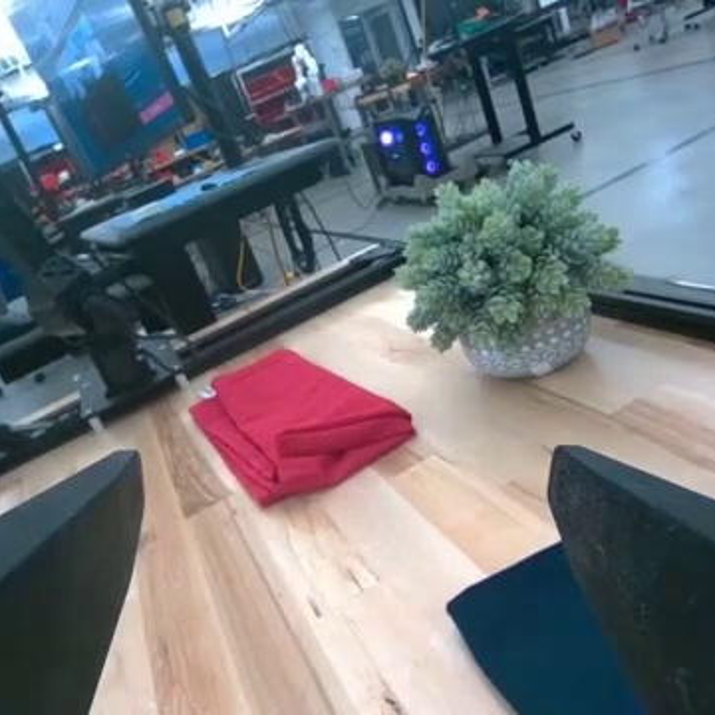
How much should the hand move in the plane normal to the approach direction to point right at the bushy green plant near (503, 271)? 12.4 centimetres right / 3.3 centimetres down
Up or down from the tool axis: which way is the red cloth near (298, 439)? down
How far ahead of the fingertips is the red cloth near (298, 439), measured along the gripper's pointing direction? 31.7 centimetres
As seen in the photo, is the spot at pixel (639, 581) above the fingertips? no
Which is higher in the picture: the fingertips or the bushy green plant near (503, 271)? the bushy green plant near (503, 271)
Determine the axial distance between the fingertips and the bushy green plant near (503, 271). 30.0 centimetres
